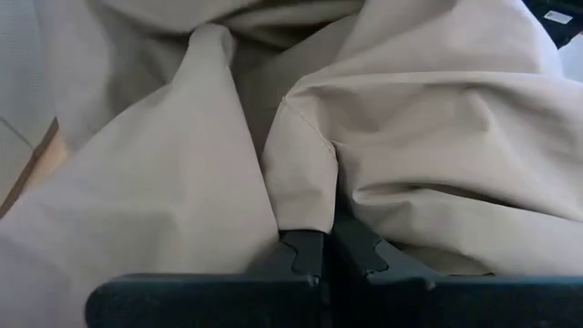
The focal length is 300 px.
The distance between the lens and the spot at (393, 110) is 10.2 centimetres.
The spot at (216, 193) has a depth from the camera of 9.0 centimetres.
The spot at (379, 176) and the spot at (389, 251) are 3.2 centimetres apart.
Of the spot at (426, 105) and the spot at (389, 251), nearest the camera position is the spot at (389, 251).
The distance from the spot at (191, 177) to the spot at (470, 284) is 7.7 centimetres.
